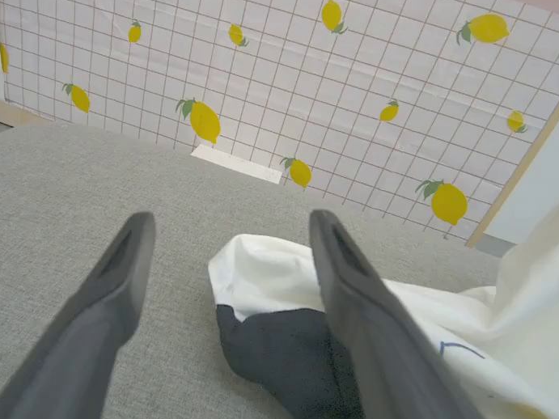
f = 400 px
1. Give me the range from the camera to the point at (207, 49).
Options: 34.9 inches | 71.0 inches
34.9 inches
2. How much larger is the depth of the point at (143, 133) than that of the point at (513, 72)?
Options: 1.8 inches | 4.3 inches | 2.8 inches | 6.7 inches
6.7 inches
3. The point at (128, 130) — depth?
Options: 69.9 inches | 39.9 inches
39.9 inches
